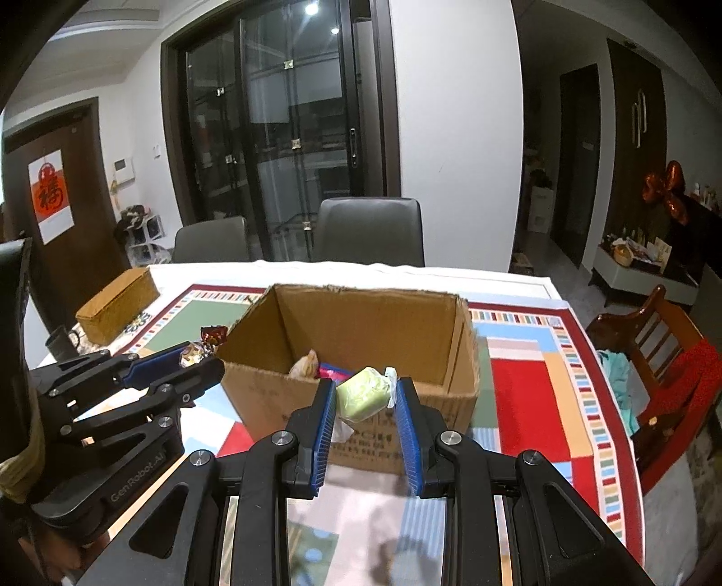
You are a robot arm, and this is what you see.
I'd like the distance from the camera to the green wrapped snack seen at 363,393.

0.119 m

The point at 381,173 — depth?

1.314 m

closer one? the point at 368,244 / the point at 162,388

The point at 162,388

